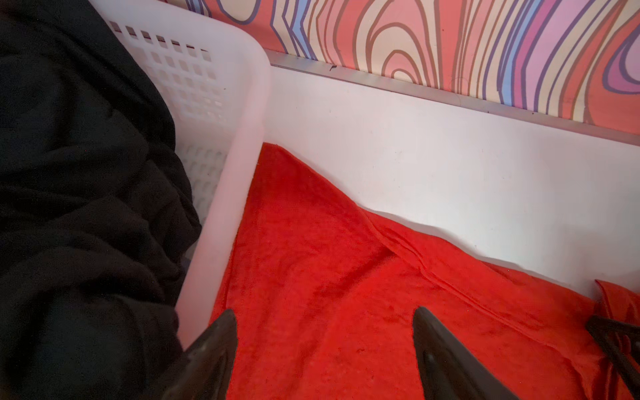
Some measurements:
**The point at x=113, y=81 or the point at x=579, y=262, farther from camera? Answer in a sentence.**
Of the point at x=113, y=81 and the point at x=579, y=262, the one sitting further away is the point at x=579, y=262.

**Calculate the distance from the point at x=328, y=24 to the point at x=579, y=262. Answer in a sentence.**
The straight-line distance between the point at x=328, y=24 and the point at x=579, y=262 is 39.3 centimetres.

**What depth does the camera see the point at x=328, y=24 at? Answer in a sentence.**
Seen from the camera, the point at x=328, y=24 lies at a depth of 26.1 centimetres.

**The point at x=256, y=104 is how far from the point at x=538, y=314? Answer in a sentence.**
distance from the point at x=538, y=314 to the point at x=256, y=104 is roughly 33.1 centimetres

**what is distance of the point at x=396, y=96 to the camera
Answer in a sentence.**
In this image, the depth of the point at x=396, y=96 is roughly 28.8 centimetres.

